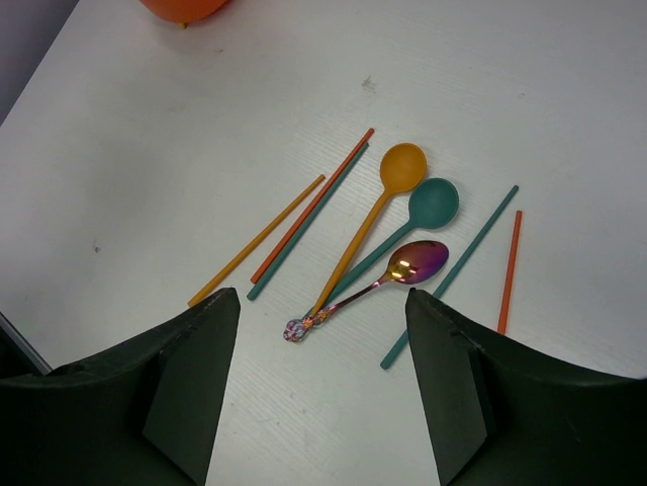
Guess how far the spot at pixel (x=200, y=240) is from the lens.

Approximately 0.42 m.

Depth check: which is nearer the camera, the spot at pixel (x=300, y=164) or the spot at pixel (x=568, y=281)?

The spot at pixel (x=568, y=281) is closest.

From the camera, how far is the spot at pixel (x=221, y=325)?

It's about 0.13 m away.

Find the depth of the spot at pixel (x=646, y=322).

It's 0.28 m away.

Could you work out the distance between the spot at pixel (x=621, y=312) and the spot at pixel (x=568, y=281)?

Around 0.04 m.

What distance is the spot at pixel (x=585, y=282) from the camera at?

It's about 0.30 m away.

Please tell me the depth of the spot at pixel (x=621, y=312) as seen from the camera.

Depth: 0.29 m.

